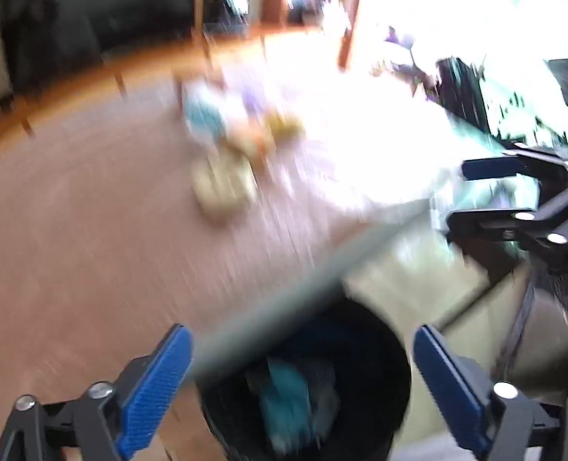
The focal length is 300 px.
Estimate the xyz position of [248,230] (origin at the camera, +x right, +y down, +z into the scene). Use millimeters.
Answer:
(-29, -1, 251)

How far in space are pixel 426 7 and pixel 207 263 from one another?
3.302 metres

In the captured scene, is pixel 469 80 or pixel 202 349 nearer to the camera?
pixel 202 349

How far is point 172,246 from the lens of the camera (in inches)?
9.16

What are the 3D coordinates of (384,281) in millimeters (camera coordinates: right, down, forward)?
(427, 213, 1219)

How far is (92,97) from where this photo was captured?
1244mm

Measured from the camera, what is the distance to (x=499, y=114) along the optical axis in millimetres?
1665

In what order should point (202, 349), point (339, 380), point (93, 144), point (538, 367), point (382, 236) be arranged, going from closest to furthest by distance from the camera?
point (202, 349)
point (382, 236)
point (93, 144)
point (339, 380)
point (538, 367)

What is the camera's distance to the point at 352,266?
213 millimetres

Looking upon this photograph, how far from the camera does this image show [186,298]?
7.98 inches

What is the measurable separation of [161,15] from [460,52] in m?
2.294

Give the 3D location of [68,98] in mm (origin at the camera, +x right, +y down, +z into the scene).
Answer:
(-1106, -690, 1140)

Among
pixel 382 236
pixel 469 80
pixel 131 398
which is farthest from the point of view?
pixel 469 80

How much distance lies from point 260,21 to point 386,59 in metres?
1.327

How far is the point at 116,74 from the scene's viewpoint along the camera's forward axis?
1.295m

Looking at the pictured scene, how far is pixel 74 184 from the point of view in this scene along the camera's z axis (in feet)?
0.907

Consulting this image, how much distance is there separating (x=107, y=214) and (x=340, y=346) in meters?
0.329

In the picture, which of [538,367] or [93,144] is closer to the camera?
[93,144]

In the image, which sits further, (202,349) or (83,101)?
(83,101)

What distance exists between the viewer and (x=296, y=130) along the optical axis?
33.3cm

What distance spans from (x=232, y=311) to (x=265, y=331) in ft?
0.088

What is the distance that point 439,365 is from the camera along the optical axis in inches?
3.17

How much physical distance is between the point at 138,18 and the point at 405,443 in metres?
2.375
